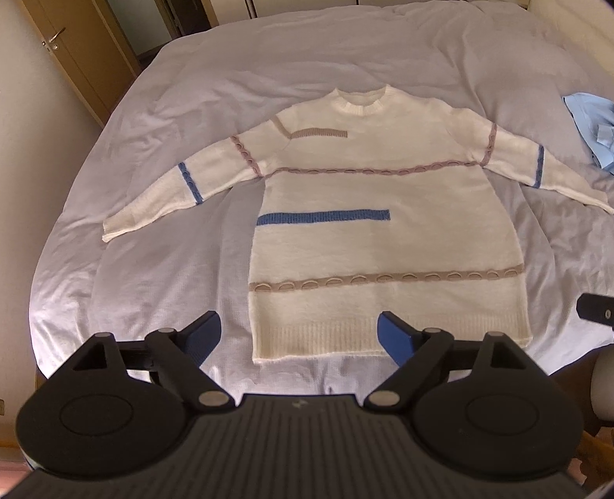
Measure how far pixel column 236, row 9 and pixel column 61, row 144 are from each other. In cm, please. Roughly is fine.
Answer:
Looks like 150 cm.
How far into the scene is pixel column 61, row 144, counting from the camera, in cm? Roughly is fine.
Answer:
Roughly 128 cm.
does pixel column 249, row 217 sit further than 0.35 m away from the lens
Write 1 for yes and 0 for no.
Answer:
1
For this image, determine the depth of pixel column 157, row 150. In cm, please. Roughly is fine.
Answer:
About 62 cm.
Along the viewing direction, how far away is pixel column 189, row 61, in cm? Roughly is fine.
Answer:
84 cm from the camera.
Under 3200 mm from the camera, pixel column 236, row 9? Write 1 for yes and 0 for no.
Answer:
1
